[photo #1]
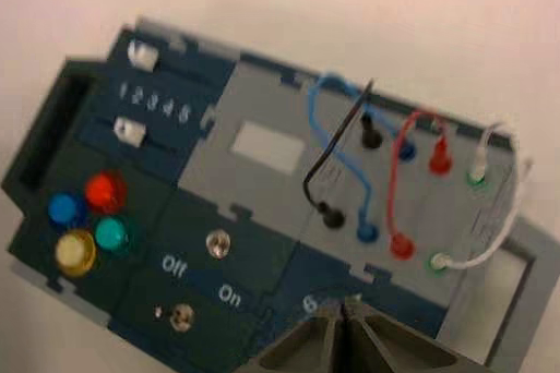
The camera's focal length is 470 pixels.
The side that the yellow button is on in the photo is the left.
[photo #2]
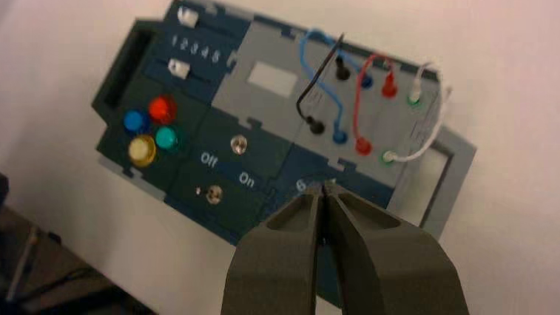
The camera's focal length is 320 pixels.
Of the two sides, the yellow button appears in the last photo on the left.
